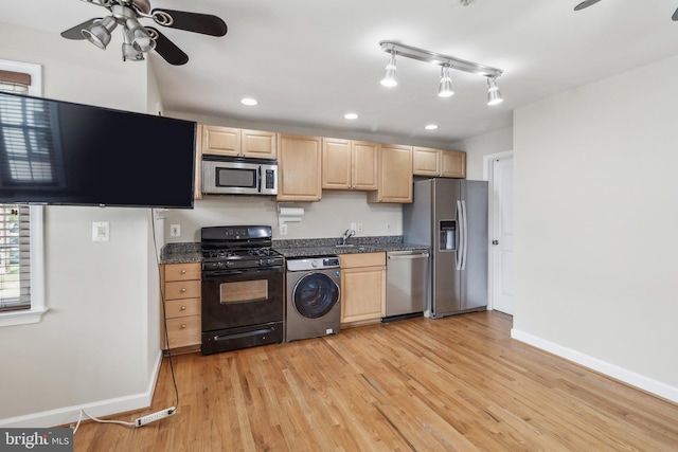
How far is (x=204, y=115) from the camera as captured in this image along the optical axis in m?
3.59

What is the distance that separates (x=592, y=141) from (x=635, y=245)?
928 mm

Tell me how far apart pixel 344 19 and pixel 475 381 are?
2.75 metres

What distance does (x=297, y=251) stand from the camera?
3605 millimetres

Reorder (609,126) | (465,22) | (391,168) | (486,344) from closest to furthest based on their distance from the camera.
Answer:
(465,22), (609,126), (486,344), (391,168)

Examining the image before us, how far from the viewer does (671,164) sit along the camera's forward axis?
226 centimetres

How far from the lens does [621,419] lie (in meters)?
2.03

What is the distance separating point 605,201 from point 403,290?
219 centimetres

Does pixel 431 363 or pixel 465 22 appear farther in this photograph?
pixel 431 363

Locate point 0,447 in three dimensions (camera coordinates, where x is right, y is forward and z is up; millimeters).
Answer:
(-1867, 1719, -1221)

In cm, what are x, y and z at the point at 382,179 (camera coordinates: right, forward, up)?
(58, 413, 62)

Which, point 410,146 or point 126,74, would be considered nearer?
point 126,74

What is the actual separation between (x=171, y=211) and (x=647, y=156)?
14.2 ft

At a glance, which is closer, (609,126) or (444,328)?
(609,126)

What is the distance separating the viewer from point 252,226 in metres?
3.72

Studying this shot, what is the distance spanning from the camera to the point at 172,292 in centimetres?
288

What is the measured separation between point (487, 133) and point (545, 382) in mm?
3155

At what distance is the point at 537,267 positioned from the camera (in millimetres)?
3152

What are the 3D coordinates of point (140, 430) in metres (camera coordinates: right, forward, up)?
(-1.23, 1.93, -1.27)

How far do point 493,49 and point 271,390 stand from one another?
2929mm

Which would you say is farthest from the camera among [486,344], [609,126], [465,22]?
[486,344]

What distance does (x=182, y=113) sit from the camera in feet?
11.5

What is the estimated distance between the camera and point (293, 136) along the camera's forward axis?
3.65m
